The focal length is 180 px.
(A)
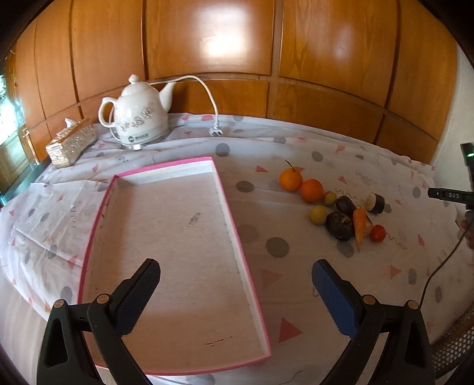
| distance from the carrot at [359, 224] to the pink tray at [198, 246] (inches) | 8.6 |
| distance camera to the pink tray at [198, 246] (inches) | 8.3 |
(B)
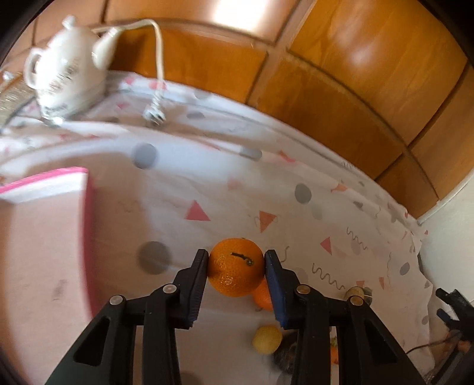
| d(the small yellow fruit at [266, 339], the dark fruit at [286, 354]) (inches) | 1.0 |
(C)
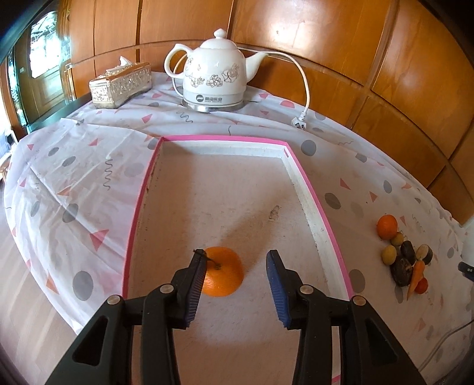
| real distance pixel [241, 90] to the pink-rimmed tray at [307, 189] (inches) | 11.5 |
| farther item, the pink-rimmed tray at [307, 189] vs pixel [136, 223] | pink-rimmed tray at [307, 189] |
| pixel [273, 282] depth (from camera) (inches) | 3.6 |
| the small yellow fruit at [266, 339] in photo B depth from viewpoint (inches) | 4.8 |
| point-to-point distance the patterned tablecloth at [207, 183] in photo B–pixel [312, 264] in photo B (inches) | 6.4 |
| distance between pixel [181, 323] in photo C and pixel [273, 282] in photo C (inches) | 2.1 |
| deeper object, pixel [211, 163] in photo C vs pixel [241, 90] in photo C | pixel [241, 90] in photo C |
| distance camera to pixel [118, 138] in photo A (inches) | 17.3 |
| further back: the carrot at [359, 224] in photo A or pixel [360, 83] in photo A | pixel [360, 83] in photo A |
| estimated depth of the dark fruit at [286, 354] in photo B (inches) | 4.6 |
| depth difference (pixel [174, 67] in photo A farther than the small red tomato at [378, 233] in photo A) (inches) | 7.0 |
